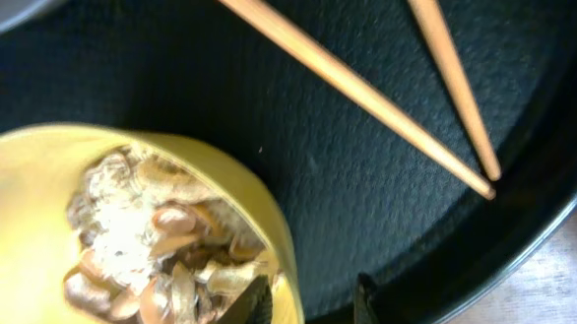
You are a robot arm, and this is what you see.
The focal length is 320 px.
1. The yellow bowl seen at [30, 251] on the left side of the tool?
Yes
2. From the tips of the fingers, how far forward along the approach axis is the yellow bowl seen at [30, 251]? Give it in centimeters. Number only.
2.7
